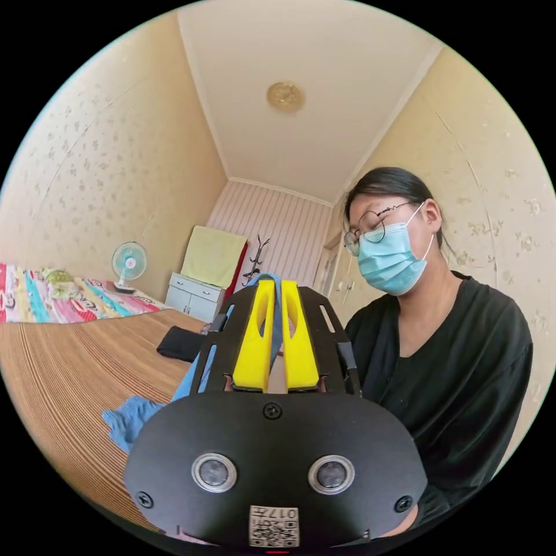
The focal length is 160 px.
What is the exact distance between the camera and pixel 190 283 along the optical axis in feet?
7.380

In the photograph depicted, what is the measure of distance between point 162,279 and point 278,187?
9.026ft

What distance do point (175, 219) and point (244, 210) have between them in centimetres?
136.8

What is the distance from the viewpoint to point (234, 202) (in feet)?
9.585

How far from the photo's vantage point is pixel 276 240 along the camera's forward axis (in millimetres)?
2920

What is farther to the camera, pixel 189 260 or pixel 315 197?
pixel 315 197

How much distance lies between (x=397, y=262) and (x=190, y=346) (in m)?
0.989

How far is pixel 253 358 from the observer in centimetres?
7.0

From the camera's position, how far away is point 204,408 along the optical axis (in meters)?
0.044

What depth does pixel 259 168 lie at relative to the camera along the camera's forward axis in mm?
2576

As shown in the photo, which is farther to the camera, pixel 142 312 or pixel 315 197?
pixel 315 197

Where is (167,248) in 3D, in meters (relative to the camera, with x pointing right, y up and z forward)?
(-1.629, 0.528, 1.992)

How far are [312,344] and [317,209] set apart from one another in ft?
11.361

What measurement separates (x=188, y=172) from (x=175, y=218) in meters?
0.701

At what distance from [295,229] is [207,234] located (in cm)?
160.3

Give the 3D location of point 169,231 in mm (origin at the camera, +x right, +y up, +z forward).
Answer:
(-1567, 748, 1932)

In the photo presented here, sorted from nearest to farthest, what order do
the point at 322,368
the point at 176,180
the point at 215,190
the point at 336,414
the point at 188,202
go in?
the point at 336,414
the point at 322,368
the point at 176,180
the point at 188,202
the point at 215,190

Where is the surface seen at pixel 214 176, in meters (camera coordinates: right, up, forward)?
(-1.188, 1.945, 2.426)

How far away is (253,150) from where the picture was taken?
2.138m

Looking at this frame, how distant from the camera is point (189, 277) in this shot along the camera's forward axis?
235.7 centimetres

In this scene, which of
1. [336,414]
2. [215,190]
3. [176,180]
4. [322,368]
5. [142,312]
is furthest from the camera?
[215,190]

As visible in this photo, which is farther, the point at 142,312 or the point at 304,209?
the point at 304,209

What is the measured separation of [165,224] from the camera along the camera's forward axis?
1.805m
